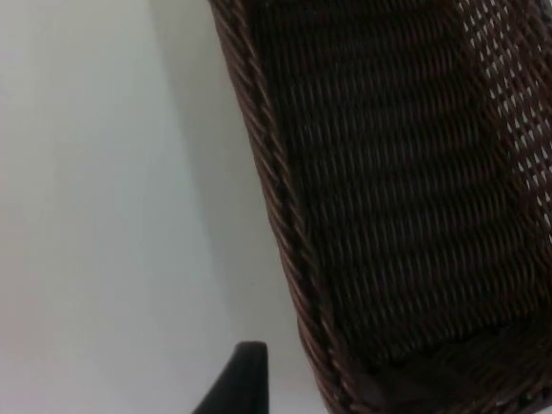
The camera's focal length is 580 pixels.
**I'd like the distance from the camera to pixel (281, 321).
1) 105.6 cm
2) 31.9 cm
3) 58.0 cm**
2

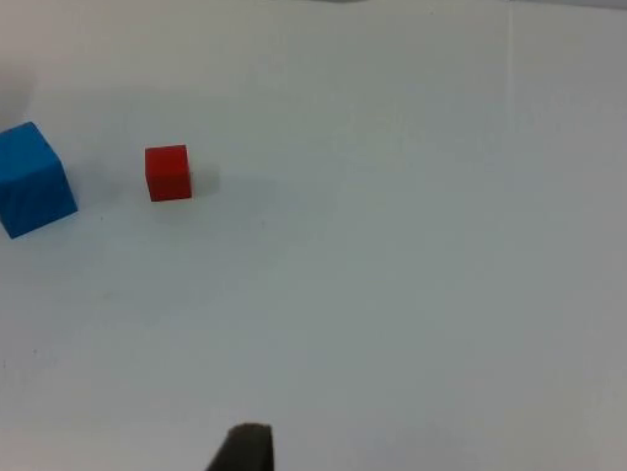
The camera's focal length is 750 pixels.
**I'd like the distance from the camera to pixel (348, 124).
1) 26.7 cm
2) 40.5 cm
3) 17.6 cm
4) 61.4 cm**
4

